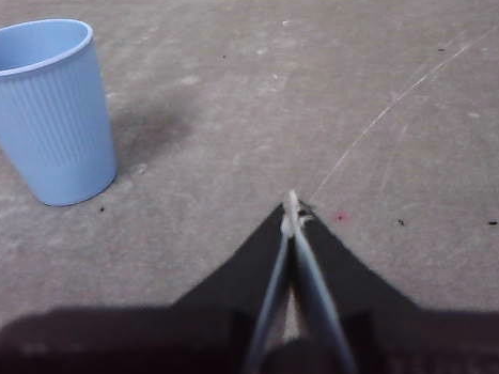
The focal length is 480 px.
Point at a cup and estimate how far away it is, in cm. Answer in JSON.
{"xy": [37, 108], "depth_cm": 25.6}
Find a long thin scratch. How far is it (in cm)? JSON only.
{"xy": [378, 119], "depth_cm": 39.0}
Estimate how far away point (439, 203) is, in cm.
30.3
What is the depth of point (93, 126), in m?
0.286
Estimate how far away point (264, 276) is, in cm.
8.9
